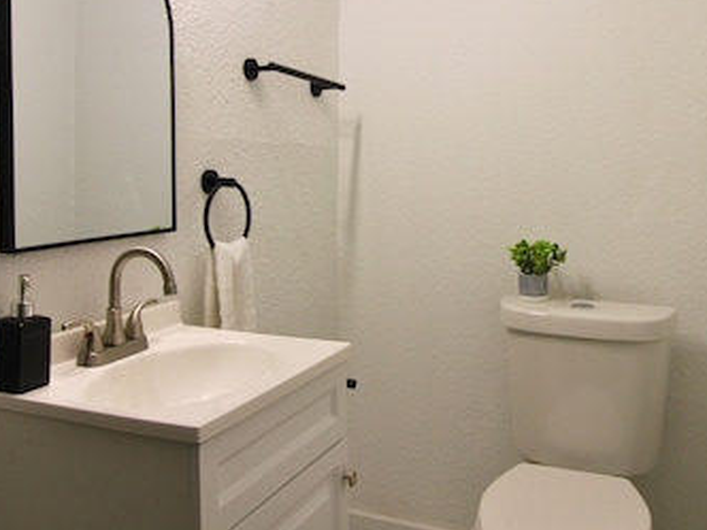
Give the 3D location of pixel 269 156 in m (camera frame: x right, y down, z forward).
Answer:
(-0.22, -0.28, 1.97)

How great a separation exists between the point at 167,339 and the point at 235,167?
0.51m

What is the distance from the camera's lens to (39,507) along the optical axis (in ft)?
3.67

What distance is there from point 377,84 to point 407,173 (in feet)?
0.93

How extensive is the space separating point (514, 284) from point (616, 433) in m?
0.49

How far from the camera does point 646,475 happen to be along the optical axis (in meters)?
2.13

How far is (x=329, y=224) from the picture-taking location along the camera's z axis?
2.32m

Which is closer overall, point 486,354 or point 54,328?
point 54,328

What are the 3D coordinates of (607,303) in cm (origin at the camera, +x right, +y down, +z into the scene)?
(65, 10, 207)

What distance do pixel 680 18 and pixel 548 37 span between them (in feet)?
1.03

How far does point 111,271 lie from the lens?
138cm

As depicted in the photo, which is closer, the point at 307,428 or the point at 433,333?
the point at 307,428

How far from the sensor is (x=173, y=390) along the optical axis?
1405 millimetres

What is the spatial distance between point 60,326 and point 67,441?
0.28 metres

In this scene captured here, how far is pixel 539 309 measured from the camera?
6.47 feet

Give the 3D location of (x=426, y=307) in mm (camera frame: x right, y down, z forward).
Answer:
(210, 124, 2301)

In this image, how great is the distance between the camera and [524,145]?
2.16 meters

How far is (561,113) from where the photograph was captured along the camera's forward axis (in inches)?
83.8

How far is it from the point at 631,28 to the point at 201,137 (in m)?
1.15

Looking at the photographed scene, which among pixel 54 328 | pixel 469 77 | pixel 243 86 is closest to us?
pixel 54 328

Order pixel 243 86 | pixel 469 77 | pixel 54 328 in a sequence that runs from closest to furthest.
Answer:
pixel 54 328, pixel 243 86, pixel 469 77

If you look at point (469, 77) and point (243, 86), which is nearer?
point (243, 86)

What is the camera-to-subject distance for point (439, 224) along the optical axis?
226 cm
